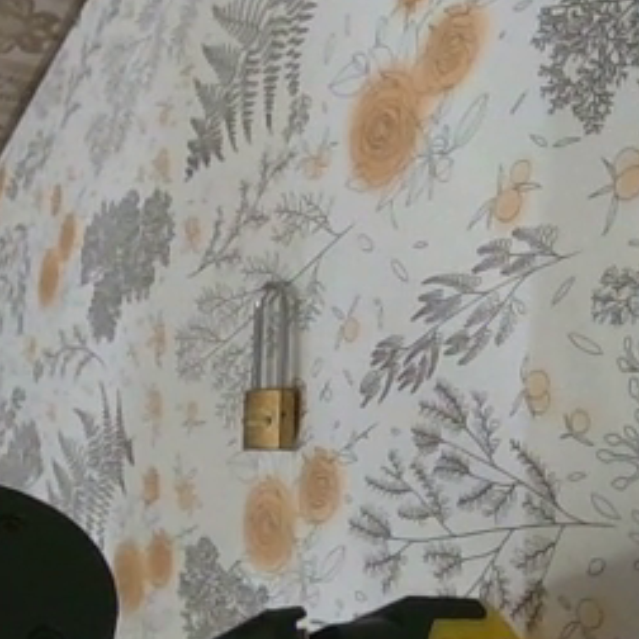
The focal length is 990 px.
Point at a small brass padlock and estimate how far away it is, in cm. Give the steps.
Position in the image: (275, 399)
Endpoints: (272, 285), (272, 450)
Size in pixels = 450 - 285 = 165 px
Real size ≈ 7.4 cm
Distance = focal length × real size / size in pixels = 990 × 7.4 / 165 = 44.4 cm
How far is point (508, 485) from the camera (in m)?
0.312
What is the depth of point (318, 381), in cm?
40.6
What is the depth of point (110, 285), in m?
0.596
